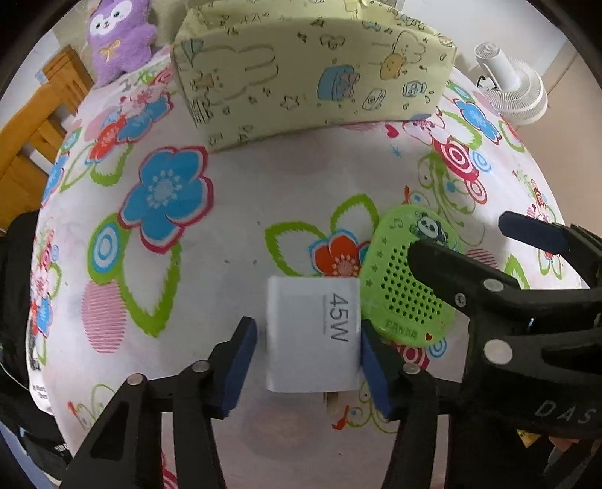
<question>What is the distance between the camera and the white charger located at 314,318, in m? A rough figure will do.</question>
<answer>~0.10 metres</answer>
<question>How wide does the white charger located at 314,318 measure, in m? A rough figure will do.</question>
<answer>~0.04 metres</answer>
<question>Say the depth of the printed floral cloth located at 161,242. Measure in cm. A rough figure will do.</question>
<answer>~13 centimetres</answer>
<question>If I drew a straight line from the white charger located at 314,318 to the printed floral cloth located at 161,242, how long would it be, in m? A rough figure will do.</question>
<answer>~0.11 metres</answer>
